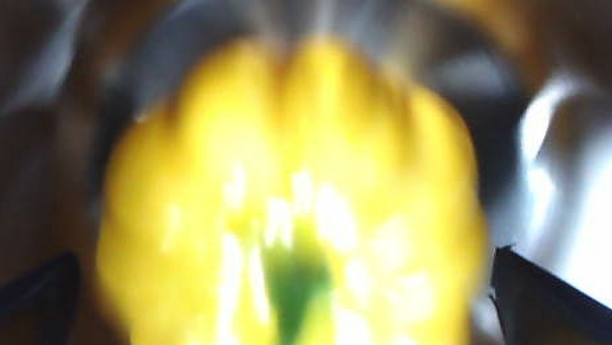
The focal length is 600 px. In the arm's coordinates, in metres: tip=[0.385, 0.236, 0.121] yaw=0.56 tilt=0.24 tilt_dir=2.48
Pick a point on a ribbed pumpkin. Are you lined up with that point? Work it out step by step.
Ribbed pumpkin: pixel (289, 303)
Spot straight below the gripper: (291, 270)
Error right in the picture ~ 0.001 m
Error up in the picture ~ 0.004 m
Picture right, in the arm's axes = (cos(yaw), sin(yaw)) = (cos(0.56), sin(0.56)) = (0.847, 0.531)
Picture up, in the arm's axes = (-sin(yaw), cos(yaw)) = (-0.531, 0.847)
Move = error right * picture right + error up * picture up = 0.001 * (0.847, 0.531) + 0.004 * (-0.531, 0.847) = (-0.001, 0.004) m
New position = tip + move = (0.385, 0.236) + (-0.001, 0.004) = (0.384, 0.240) m
Distance to move = sqrt((-0.001)**2 + 0.004**2) = 0.004 m
Lined up (within 0.02 m)? 0.004 < 0.02, so yes
